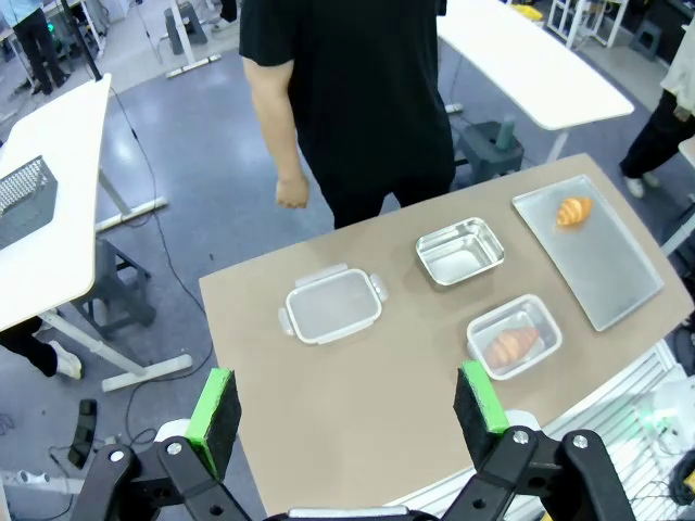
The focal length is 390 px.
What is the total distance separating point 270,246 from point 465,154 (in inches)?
41.93

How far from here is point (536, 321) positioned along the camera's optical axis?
0.781 metres

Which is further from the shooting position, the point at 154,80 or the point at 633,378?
the point at 154,80

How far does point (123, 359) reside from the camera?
1407 millimetres

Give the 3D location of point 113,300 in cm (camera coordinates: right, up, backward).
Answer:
(-104.3, -15.1, -154.3)

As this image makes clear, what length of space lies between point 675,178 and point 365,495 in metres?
3.122

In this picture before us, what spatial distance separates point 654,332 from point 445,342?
56.9cm

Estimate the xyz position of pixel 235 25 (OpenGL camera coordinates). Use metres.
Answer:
(-1.126, 2.422, -3.336)

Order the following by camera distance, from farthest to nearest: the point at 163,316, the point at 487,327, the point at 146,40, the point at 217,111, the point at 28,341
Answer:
1. the point at 146,40
2. the point at 217,111
3. the point at 163,316
4. the point at 28,341
5. the point at 487,327

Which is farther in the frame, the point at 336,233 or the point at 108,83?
the point at 108,83

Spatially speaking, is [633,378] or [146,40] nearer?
[633,378]

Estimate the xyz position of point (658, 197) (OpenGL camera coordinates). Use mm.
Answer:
(2176, 485, -2109)

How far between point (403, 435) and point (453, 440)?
9.8 cm

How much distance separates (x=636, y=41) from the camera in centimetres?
319.3

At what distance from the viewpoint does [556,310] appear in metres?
0.813

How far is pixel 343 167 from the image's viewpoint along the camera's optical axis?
89.1 centimetres

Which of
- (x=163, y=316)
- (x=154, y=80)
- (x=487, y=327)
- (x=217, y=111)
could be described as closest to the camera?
(x=487, y=327)

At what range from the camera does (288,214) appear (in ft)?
6.768

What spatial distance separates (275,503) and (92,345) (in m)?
1.017

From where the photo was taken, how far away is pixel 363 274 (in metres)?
0.863

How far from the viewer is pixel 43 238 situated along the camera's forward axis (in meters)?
0.960

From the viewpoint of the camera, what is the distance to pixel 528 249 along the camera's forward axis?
35.33 inches

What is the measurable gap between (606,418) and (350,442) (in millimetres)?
667
